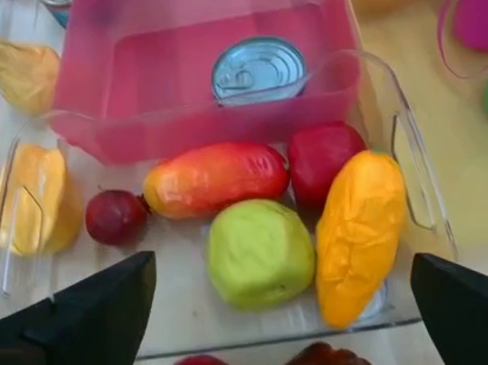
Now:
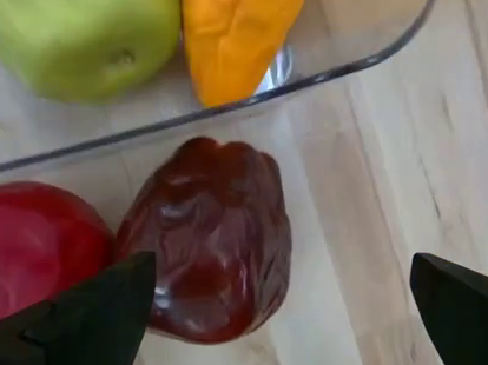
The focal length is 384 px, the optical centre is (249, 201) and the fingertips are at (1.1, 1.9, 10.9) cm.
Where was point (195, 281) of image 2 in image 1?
out of view
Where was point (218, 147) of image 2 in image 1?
[332, 352]
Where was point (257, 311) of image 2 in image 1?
out of view
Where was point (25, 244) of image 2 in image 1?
out of view
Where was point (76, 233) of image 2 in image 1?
out of view
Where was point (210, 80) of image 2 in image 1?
[330, 306]
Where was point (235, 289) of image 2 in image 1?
out of view
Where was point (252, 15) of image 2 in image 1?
[358, 274]
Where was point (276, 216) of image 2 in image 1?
out of view
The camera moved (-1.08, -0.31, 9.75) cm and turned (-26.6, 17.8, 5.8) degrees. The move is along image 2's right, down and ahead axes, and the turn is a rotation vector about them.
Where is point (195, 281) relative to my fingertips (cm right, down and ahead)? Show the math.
Match in image 1: out of view, so can't triangulate
Estimated depth ≈ 13.3 cm
Right of the camera = (x − centre x) × depth / focal length = (195 − 249) × 13.3 / 384 = -1.9 cm
Down from the camera = (y − centre y) × depth / focal length = (281 − 201) × 13.3 / 384 = 2.8 cm
Offset = (right, down, depth) − fingertips = (-1.9, 2.8, 13.3) − (1.1, 1.9, 10.9) = (-3.0, 0.9, 2.4) cm
Between the fingers? no
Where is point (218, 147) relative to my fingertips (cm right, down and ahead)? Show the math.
Match in image 1: (332, 352)
Lens distortion: small, but the shift is too small to rely on once the turn is undone
Estimated depth ≈ 15.8 cm
Right of the camera = (x − centre x) × depth / focal length = (218 − 249) × 15.8 / 384 = -1.3 cm
Down from the camera = (y − centre y) × depth / focal length = (147 − 201) × 15.8 / 384 = -2.2 cm
Offset = (right, down, depth) − fingertips = (-1.3, -2.2, 15.8) − (1.1, 1.9, 10.9) = (-2.4, -4.1, 4.9) cm
Between the fingers? no
